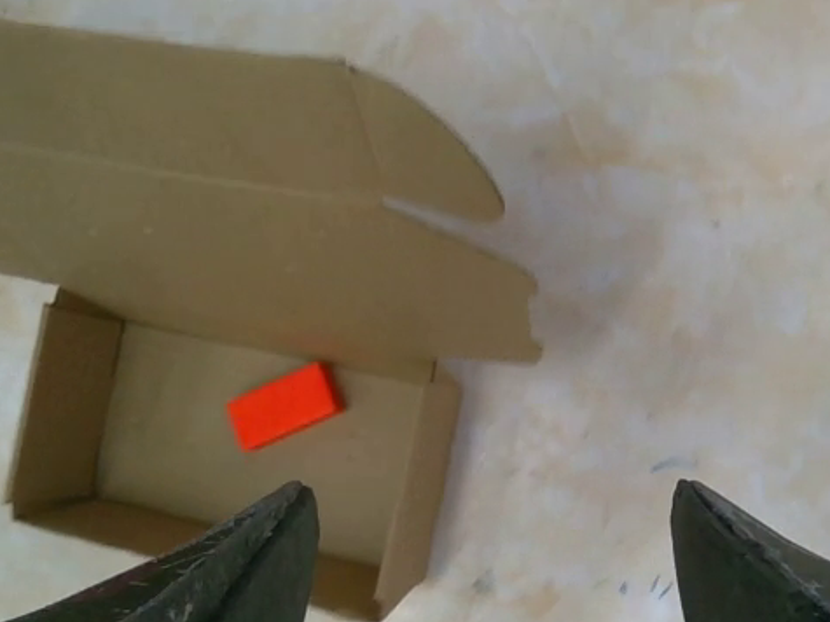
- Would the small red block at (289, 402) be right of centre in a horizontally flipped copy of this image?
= yes
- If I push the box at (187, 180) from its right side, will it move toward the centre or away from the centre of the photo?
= away from the centre
